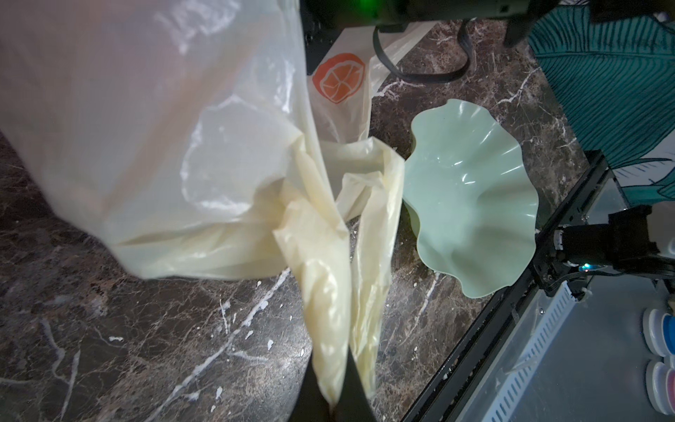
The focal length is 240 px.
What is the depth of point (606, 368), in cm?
42.6
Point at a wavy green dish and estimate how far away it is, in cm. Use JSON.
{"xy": [469, 192], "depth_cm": 35.7}
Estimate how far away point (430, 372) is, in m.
0.296
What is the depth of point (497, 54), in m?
0.463
